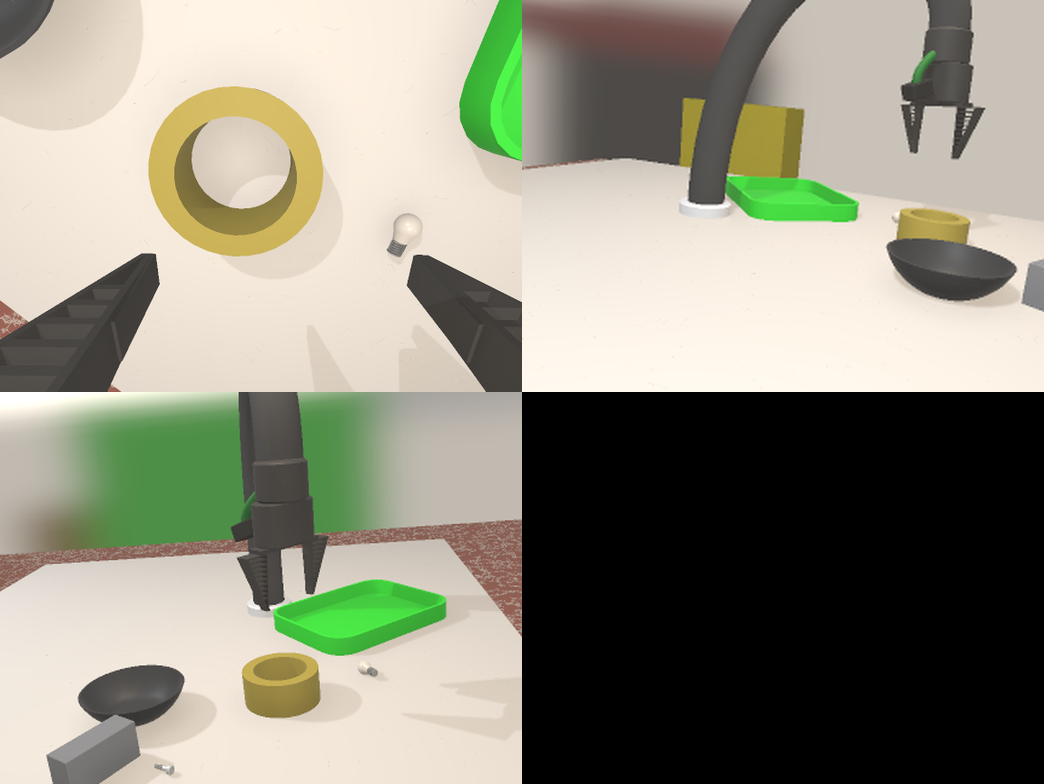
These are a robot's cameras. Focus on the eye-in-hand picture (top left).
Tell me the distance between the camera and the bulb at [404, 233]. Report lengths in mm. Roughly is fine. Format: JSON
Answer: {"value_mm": 228}
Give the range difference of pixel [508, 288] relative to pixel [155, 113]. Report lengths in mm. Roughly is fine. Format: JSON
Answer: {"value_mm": 46}
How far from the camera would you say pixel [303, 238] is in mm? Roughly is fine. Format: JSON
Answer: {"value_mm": 251}
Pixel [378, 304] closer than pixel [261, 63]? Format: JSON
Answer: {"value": false}
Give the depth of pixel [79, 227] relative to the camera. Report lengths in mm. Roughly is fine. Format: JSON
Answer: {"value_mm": 250}
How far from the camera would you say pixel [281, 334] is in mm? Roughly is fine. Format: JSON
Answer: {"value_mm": 285}
